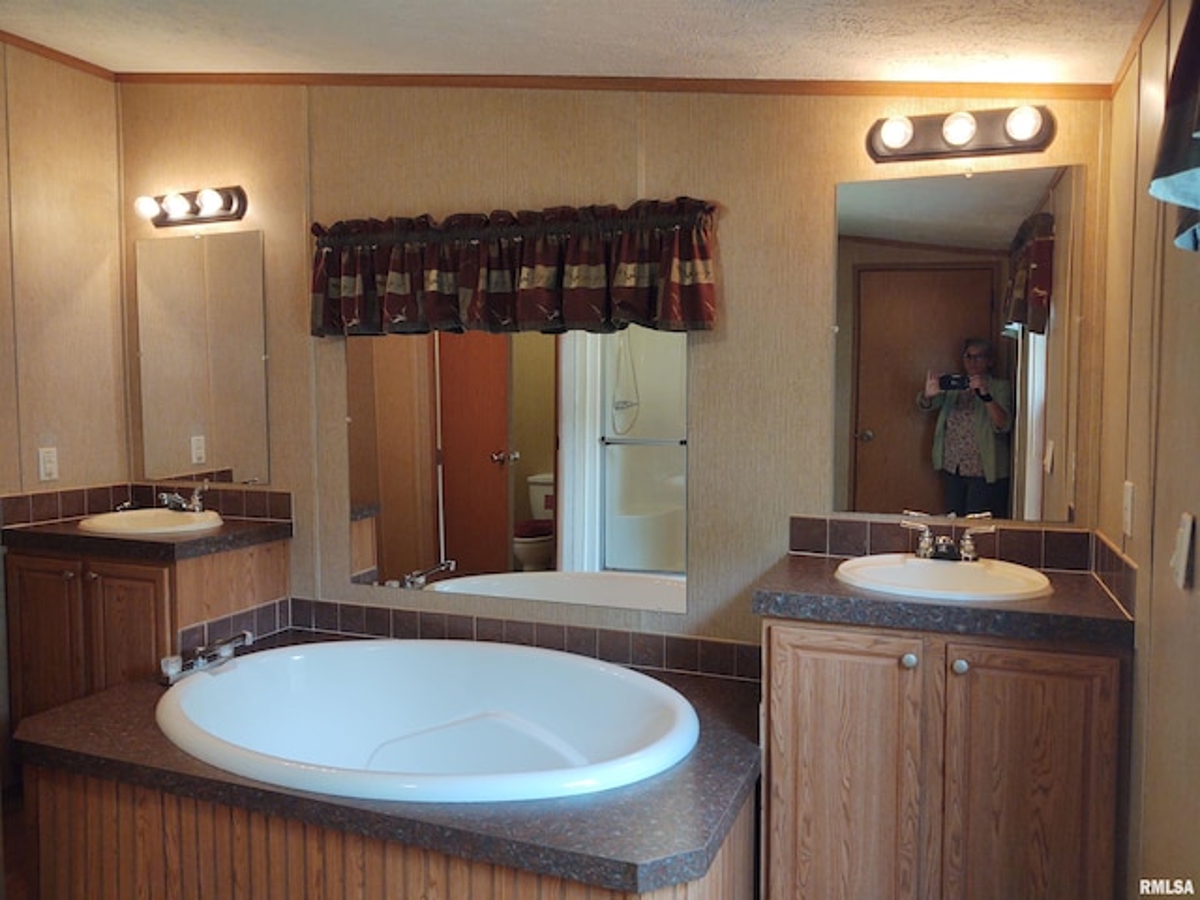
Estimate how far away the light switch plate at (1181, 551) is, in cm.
142.7
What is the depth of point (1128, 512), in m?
1.88
